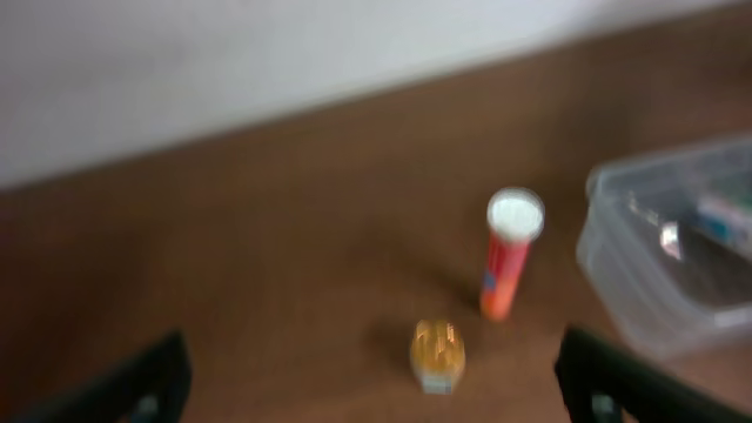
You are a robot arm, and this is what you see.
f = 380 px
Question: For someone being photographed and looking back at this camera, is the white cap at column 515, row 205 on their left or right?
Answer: Left

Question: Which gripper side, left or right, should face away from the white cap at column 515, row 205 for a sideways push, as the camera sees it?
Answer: Left

